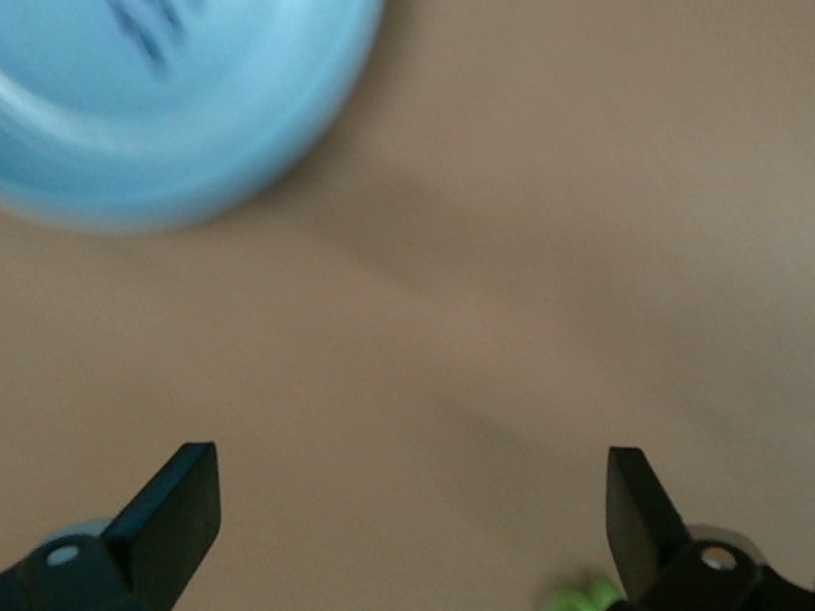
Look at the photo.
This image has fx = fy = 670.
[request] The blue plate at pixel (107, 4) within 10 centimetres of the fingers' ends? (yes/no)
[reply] no
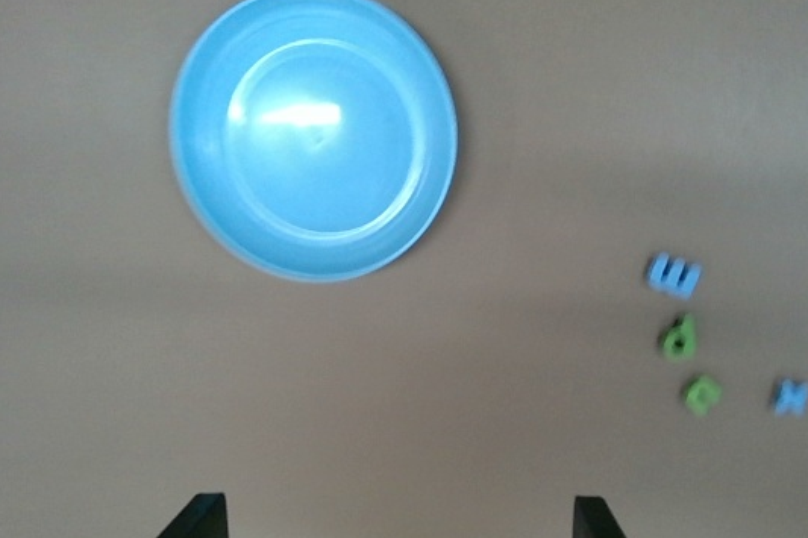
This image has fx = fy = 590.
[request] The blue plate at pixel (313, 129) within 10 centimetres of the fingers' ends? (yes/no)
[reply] no
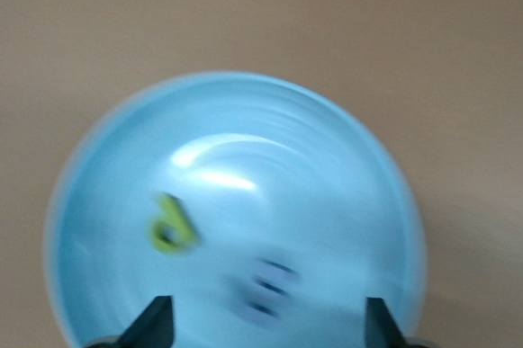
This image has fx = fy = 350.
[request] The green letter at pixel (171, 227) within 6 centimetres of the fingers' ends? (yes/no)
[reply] no
